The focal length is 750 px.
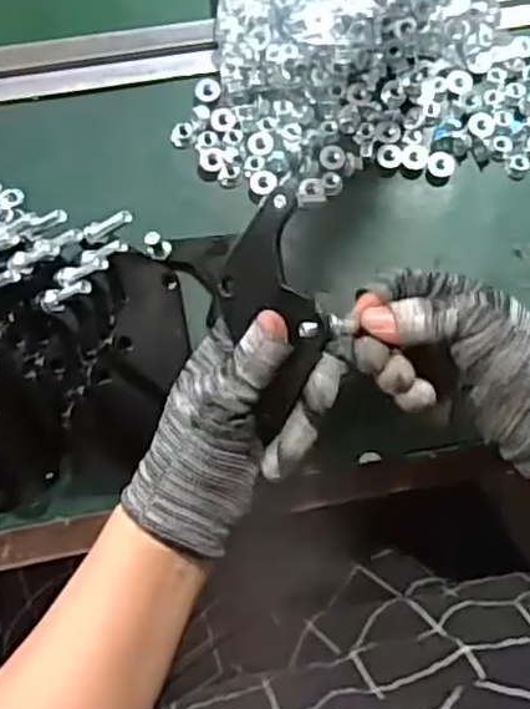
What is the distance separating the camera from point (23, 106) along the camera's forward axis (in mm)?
489

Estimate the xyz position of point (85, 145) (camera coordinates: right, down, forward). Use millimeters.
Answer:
(-119, -139, 486)

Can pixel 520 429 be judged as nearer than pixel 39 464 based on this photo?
Yes

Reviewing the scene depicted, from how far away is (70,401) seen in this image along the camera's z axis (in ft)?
1.384

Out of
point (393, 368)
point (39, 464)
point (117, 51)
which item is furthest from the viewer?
point (117, 51)

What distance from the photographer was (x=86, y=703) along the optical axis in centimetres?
36.5

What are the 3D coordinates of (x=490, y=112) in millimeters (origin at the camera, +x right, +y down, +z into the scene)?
(152, -162, 478)

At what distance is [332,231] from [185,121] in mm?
122

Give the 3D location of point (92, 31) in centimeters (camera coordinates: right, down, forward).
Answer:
(-12.1, -22.7, 50.4)

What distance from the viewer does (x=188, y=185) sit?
0.480 m

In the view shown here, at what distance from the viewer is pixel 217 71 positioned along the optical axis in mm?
485

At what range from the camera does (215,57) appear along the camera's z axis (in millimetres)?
484

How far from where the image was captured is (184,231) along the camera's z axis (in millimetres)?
472

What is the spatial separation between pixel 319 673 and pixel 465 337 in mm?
161

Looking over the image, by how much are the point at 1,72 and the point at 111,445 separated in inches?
10.20

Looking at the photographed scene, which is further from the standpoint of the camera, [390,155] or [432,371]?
[390,155]

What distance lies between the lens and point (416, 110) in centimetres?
47.9

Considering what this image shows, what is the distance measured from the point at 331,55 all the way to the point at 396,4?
55mm

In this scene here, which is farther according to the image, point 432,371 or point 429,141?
point 429,141

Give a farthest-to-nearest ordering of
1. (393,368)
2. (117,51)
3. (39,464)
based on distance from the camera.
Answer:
(117,51) > (39,464) > (393,368)

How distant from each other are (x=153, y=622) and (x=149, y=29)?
36.2cm

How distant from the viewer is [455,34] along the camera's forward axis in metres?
0.470

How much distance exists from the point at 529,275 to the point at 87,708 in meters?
0.337
